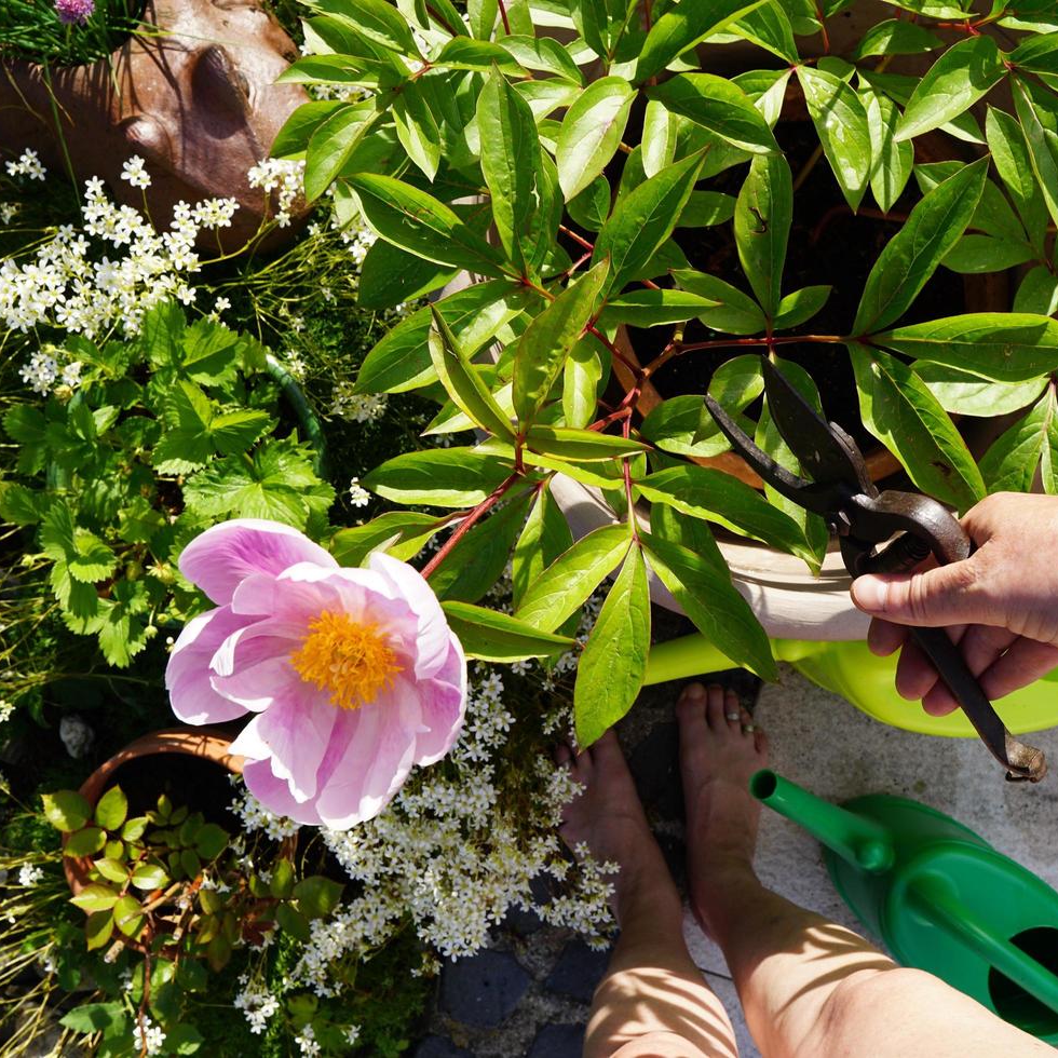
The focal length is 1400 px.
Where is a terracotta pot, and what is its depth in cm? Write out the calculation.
Location: (149, 747)
Opposite edges: (64, 857), (221, 729)
Span in pixels = √((221 − 64)² + (857 − 729)²) = 203 px
Actual span ≈ 14.1 cm
Distance from the camera = focal length × actual span ÷ span in pixels = 1400 × 14.1 ÷ 203 = 97.2 cm
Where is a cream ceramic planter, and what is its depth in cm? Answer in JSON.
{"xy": [830, 588], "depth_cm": 72.2}
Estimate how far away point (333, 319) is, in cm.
99.5
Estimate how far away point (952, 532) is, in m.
0.662
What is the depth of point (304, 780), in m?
0.611
